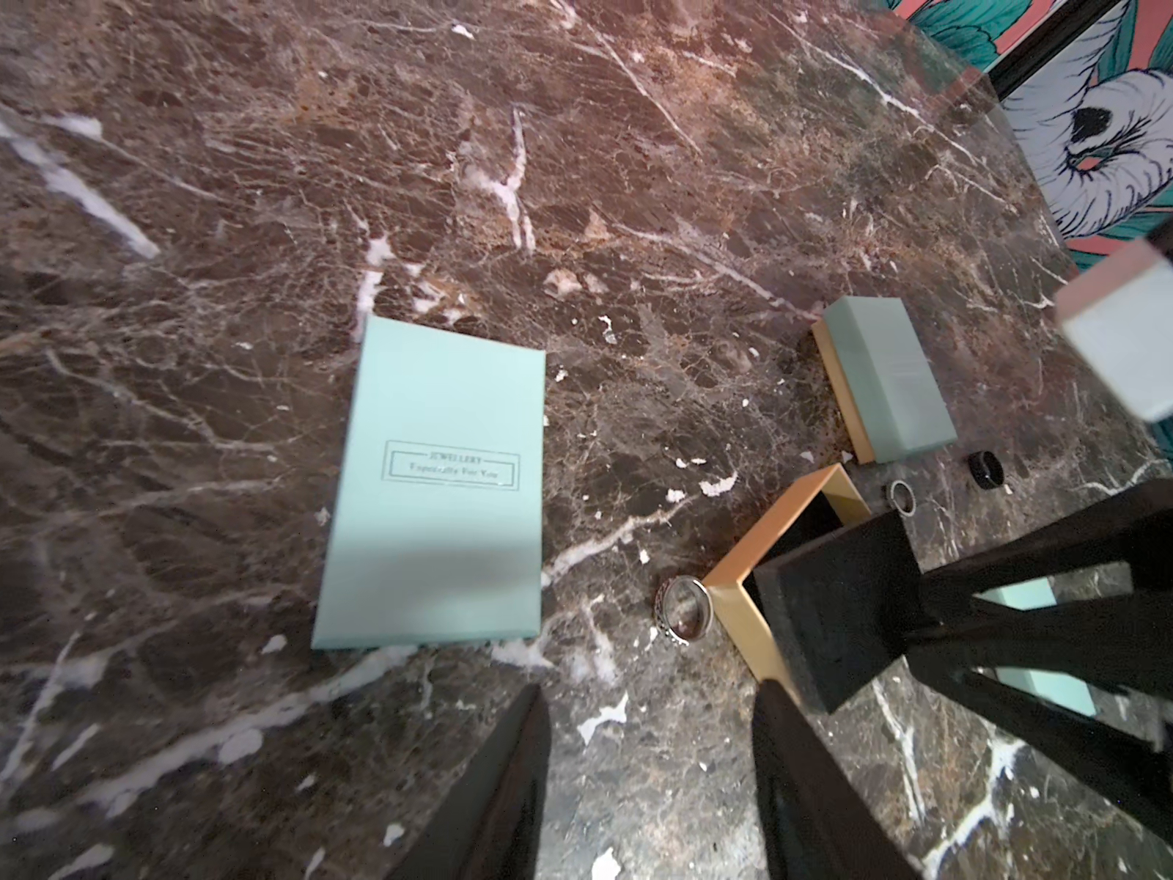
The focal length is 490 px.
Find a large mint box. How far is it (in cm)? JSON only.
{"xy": [902, 419], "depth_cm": 24.0}
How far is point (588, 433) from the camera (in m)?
0.19
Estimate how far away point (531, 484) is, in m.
0.14
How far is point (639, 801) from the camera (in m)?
0.15
